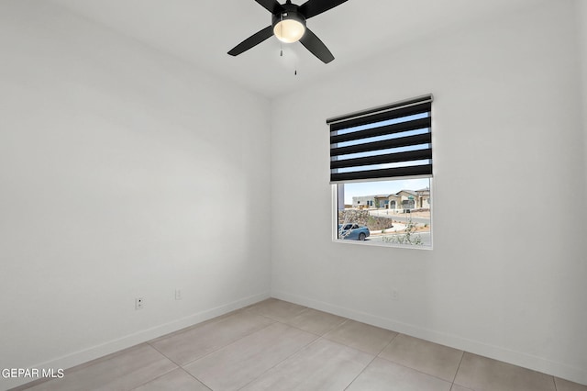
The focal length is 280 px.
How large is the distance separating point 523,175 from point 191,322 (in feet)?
11.4

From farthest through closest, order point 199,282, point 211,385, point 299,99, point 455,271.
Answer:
1. point 299,99
2. point 199,282
3. point 455,271
4. point 211,385

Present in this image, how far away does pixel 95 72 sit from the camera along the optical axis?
252 cm

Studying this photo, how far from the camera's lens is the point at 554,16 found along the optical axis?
7.35 feet

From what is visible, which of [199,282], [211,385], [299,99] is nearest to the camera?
[211,385]

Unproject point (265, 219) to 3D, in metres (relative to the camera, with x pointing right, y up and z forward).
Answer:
(-0.40, -0.35, 4.09)

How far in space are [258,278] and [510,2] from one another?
3.89m

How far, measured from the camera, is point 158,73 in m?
2.95

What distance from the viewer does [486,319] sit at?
2426 millimetres

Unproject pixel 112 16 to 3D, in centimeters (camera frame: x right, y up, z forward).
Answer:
(-157, 155, 246)

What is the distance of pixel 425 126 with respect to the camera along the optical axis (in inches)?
110

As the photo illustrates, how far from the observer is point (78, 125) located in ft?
7.88

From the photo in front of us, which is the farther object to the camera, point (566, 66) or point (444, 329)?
point (444, 329)

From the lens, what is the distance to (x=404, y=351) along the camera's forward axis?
99.2 inches

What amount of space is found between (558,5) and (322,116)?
226 centimetres

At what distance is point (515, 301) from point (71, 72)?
4.12 m

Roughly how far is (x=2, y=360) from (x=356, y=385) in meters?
2.51

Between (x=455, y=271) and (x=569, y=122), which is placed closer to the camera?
(x=569, y=122)

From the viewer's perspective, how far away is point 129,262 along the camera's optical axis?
267 centimetres

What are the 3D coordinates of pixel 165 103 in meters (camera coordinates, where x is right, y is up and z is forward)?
(-1.35, 0.97, 3.00)

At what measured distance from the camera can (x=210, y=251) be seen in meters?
3.37

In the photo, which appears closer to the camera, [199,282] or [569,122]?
[569,122]

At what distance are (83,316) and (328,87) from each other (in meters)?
3.44
